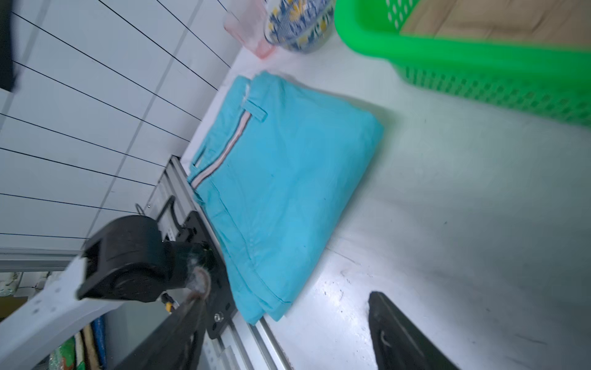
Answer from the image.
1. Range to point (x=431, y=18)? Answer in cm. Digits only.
23.3
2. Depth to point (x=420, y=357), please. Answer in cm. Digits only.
6.1
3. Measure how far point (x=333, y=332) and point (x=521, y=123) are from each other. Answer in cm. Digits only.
24.0
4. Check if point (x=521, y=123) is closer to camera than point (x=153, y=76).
Yes.
